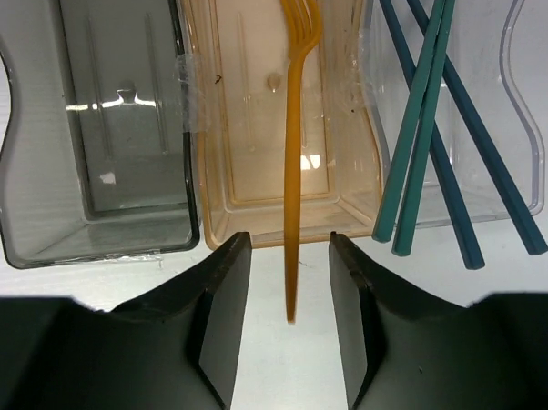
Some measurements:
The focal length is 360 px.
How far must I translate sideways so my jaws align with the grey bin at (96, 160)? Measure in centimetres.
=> left: 11.1 cm
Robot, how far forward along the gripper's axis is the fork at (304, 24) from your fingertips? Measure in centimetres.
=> about 12.6 cm
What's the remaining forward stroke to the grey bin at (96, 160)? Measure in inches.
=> about 2.6 in
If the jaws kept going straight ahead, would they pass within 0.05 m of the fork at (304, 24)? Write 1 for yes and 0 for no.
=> 1
